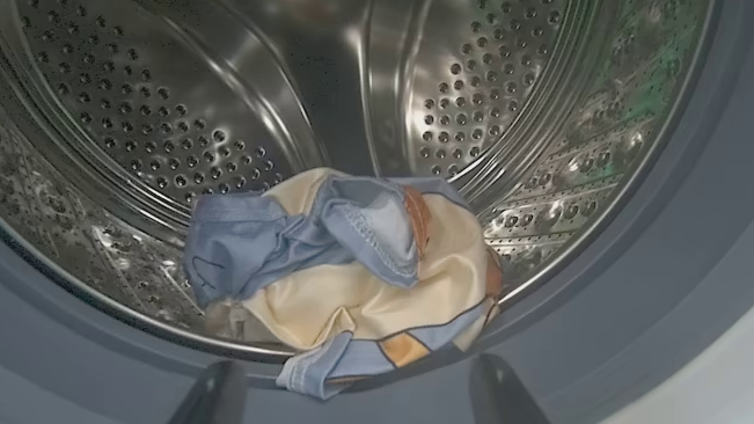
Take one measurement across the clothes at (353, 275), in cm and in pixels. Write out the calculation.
Real size ~ 13.4 cm
Opposite edges: (208, 311), (485, 243)
Size in pixels = sqrt((485 - 208)**2 + (311 - 243)**2) = 285 px
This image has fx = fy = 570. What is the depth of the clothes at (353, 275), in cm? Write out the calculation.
Distance from the camera = focal length * real size / size in pixels = 570 * 13.4 / 285 = 26.8 cm
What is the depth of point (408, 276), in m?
0.24
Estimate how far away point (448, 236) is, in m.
0.25
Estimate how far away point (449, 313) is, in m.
0.24
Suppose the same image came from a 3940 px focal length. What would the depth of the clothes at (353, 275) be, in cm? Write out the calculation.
Distance from the camera = focal length * real size / size in pixels = 3940 * 13.4 / 285 = 185.2 cm
